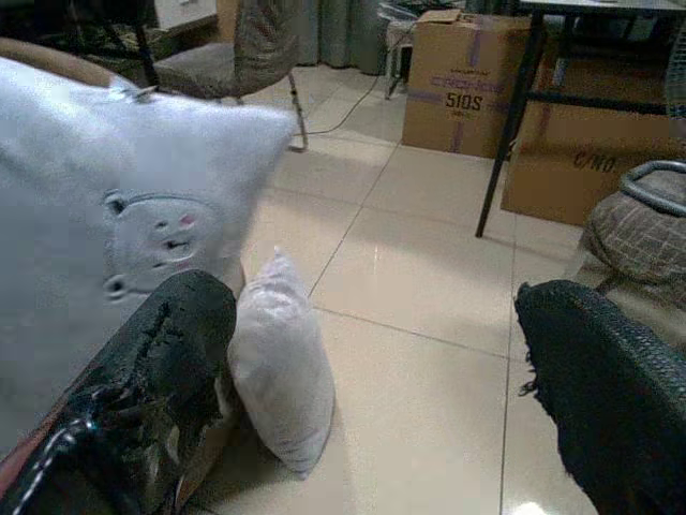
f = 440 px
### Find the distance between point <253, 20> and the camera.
Around 53.7 in

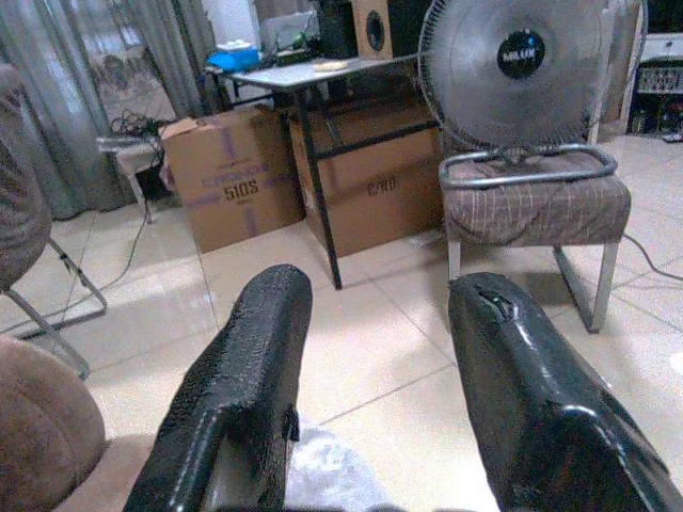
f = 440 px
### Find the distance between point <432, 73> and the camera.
Around 40.9 in

